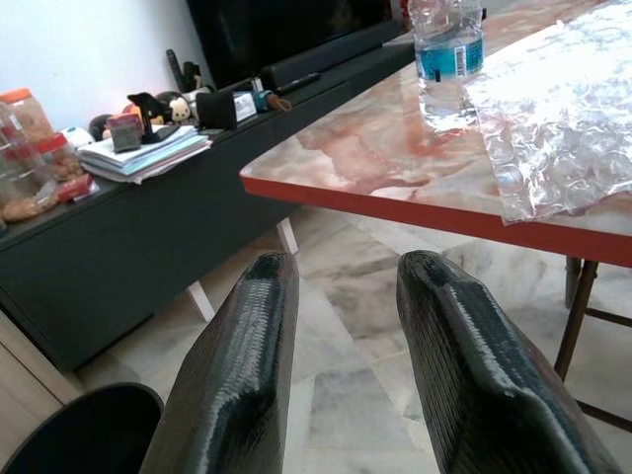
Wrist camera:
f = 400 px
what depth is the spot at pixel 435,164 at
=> around 11.9in
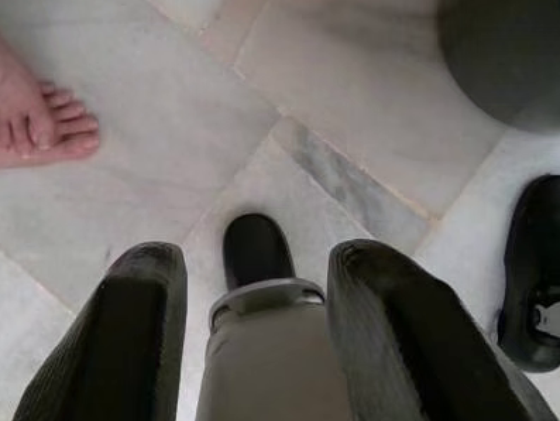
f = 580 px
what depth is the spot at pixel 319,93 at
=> around 25.1in
